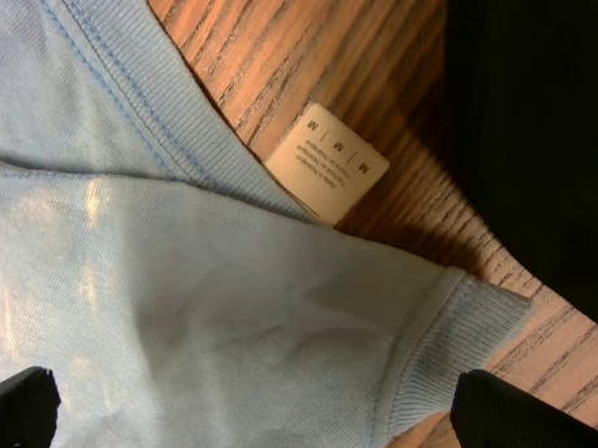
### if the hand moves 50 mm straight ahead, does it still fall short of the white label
no

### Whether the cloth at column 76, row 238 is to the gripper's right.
no

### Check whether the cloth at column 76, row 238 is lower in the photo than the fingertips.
No.

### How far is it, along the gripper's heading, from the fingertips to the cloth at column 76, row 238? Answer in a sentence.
Looking down the gripper's axis, the fingertips are behind the cloth at column 76, row 238 by 48 mm.

